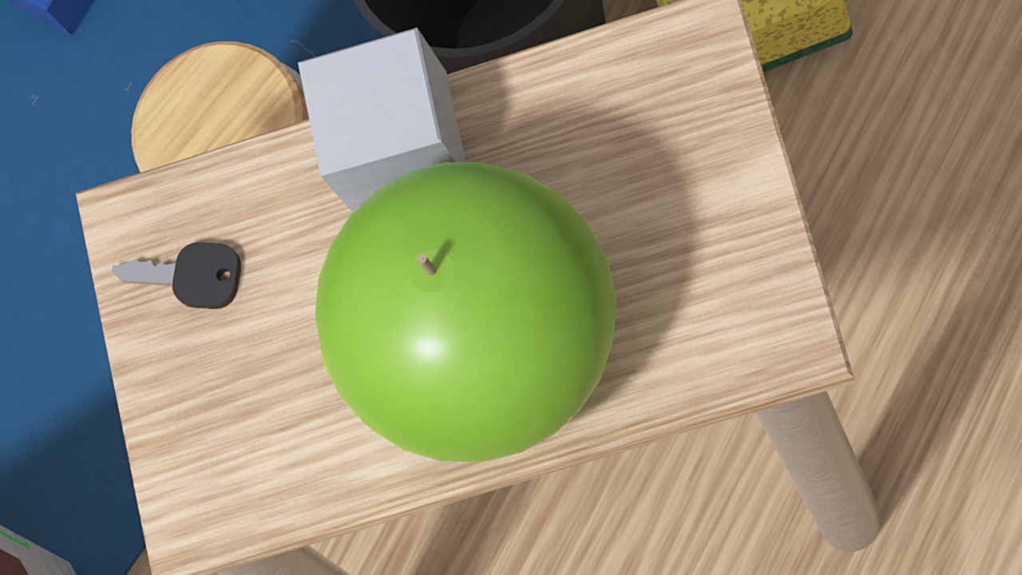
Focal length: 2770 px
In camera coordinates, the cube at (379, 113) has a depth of 0.74 meters.
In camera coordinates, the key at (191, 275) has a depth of 0.77 meters.
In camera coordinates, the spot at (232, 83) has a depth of 0.89 meters.
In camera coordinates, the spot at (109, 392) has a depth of 0.99 meters.
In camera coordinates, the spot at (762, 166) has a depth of 0.74 meters.
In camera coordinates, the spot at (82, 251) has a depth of 1.01 meters.
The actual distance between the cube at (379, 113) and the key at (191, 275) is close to 0.08 meters.
